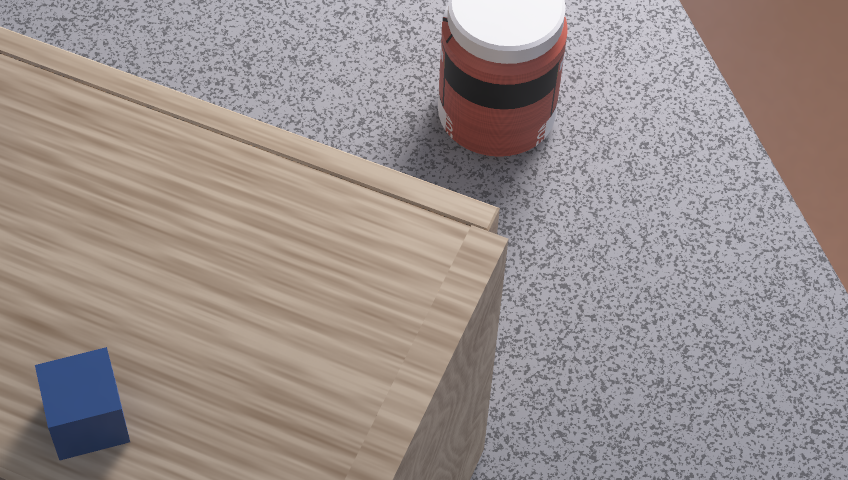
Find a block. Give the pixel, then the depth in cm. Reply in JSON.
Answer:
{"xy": [82, 403], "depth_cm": 68.8}

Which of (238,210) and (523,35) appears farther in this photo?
(523,35)

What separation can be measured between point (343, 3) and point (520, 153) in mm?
160

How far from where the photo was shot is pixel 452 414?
2.608 feet

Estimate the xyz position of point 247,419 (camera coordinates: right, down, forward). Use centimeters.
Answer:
(-7.3, 7.4, 71.9)

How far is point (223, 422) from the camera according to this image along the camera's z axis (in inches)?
28.26

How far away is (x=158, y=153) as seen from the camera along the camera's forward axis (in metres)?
0.791

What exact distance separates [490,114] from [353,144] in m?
0.093

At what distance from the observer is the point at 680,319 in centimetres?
99.2

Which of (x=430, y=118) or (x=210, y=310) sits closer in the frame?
(x=210, y=310)

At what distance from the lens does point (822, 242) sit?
1.912 meters

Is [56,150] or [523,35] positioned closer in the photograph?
[56,150]

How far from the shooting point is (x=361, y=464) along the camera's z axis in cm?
70.8

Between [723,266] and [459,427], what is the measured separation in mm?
252

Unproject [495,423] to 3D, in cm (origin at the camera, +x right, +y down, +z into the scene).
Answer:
(3.9, 10.0, 95.3)

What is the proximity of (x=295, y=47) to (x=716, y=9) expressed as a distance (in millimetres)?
1098

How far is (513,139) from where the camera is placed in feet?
3.384

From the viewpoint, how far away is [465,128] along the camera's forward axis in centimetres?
103.1
